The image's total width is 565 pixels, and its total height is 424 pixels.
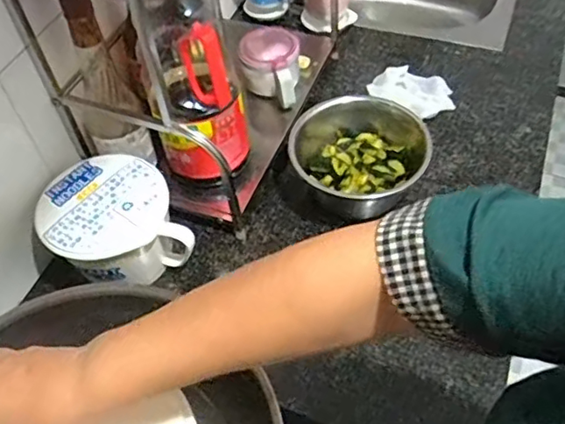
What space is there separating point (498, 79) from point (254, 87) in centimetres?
39.2

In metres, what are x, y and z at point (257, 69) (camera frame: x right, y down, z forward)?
(-0.036, -0.206, 0.838)

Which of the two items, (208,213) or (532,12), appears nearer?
(208,213)

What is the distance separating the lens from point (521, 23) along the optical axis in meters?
1.02

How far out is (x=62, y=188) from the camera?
679mm

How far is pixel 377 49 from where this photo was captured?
988mm

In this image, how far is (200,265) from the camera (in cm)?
73.8

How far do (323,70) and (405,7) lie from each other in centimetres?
44.5

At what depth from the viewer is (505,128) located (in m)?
0.87

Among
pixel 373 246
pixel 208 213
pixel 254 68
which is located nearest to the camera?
pixel 373 246

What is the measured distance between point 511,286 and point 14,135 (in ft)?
1.89

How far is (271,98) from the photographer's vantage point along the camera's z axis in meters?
0.87

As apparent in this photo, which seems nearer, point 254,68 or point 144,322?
point 144,322

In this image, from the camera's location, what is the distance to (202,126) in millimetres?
688

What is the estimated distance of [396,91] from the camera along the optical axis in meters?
0.91

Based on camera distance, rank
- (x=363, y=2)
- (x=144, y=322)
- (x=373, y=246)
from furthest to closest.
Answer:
(x=363, y=2) → (x=144, y=322) → (x=373, y=246)

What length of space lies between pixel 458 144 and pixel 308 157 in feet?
0.74

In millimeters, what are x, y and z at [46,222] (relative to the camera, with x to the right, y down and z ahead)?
(-265, 11, 648)

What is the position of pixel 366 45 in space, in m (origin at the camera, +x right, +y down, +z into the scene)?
(0.144, -0.284, 0.993)

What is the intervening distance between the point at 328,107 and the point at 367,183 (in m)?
0.12

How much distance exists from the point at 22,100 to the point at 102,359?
39.2 centimetres

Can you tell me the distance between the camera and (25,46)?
2.035ft
